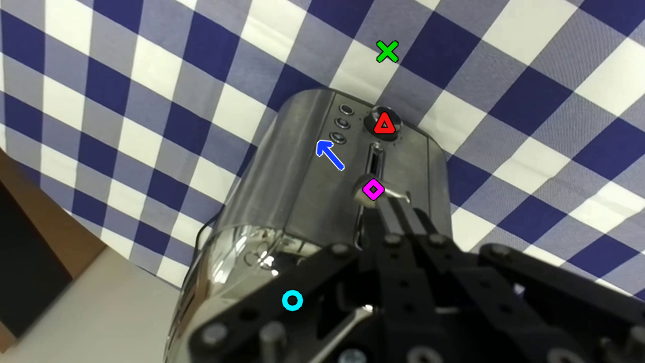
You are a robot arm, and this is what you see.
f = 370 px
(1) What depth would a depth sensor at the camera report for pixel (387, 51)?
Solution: About 28.3 cm.
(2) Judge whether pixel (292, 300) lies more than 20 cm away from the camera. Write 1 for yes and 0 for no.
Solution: 0
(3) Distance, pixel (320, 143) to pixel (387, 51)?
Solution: About 10.1 cm.
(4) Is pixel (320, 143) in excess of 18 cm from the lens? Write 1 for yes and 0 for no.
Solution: 1
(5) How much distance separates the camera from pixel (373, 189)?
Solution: About 18.7 cm.
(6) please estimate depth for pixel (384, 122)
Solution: About 26.0 cm.
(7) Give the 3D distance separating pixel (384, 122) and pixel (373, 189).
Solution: About 8.9 cm.
